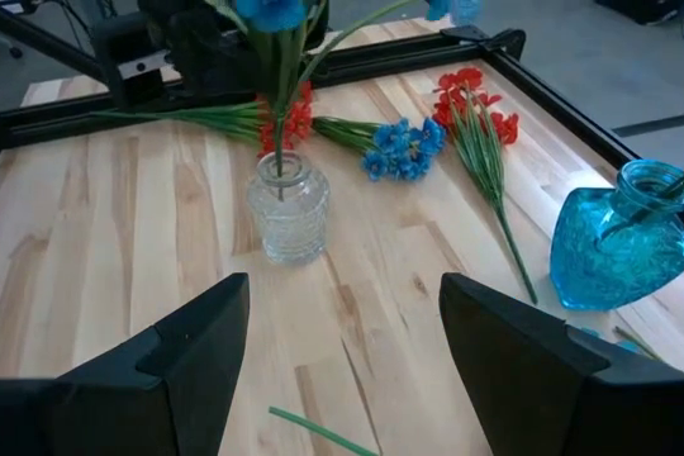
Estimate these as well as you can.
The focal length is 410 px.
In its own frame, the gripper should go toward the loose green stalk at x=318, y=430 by 1 centimetre left and 19 centimetres down.
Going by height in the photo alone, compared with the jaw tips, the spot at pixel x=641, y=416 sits lower.
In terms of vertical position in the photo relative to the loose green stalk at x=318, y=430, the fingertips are further up.
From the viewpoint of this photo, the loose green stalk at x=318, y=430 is 29 centimetres away.
